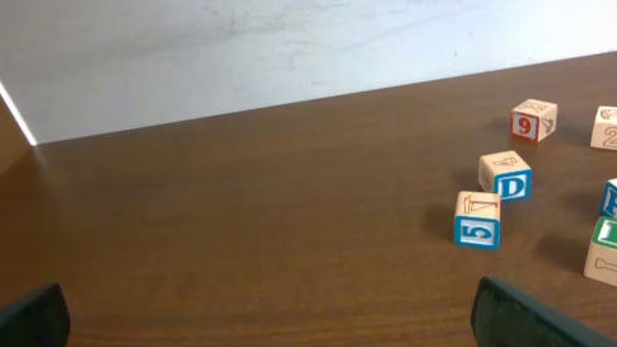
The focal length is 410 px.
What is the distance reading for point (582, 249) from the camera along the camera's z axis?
0.311m

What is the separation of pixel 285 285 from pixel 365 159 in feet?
0.608

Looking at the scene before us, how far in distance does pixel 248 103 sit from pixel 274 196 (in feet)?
0.809

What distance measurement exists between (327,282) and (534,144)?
26.2 centimetres

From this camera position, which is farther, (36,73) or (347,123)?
(36,73)

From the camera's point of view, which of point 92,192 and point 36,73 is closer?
point 92,192

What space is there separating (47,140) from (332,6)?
0.534m

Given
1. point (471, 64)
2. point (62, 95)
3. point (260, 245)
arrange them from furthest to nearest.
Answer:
point (62, 95), point (471, 64), point (260, 245)

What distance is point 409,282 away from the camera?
0.311 m

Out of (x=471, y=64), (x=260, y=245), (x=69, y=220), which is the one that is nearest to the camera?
(x=260, y=245)

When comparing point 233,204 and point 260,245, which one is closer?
point 260,245

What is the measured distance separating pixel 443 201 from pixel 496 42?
0.307 metres

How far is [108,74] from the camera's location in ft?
2.005

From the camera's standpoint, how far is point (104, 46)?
58.7 cm

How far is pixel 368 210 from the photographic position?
388 mm

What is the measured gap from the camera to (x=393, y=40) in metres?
0.571

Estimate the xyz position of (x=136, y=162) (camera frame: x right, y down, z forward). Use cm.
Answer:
(-24.0, -1.6, 55.9)

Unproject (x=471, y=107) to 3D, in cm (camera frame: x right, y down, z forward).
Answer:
(19.7, -8.1, 51.6)

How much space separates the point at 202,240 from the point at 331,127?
0.232 metres

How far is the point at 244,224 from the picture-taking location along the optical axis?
15.76 inches

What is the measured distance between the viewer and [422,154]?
0.449 m

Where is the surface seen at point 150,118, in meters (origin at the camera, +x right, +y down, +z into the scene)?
(-0.258, -0.089, 0.651)

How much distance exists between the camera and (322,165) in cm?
46.5
